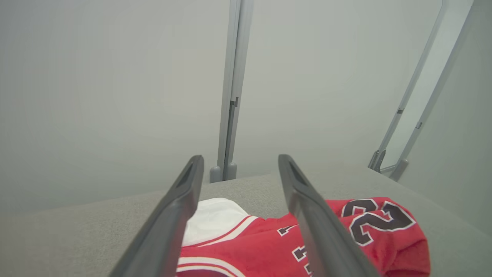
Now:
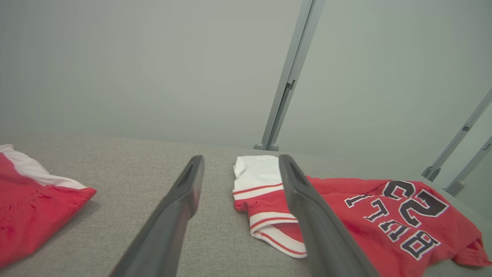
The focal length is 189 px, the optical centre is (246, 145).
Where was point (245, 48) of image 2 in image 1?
[176, 72]
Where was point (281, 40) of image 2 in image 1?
[215, 58]
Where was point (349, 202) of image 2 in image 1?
hidden
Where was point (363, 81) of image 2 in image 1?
[304, 86]
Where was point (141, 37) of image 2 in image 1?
[43, 77]
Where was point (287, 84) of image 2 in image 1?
[231, 101]
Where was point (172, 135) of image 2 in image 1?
[111, 181]
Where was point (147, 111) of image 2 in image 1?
[72, 161]
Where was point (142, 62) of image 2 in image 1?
[52, 107]
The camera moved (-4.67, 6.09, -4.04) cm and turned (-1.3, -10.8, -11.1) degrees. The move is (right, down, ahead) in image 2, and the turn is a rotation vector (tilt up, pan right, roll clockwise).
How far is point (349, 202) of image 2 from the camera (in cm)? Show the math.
Same point in image 1: hidden, so can't triangulate
Depth by eye ≈ 27.0 cm
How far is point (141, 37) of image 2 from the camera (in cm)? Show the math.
Same point in image 1: (43, 77)
Lens distortion: too large to triangulate
Depth by eye ≈ 51.3 cm
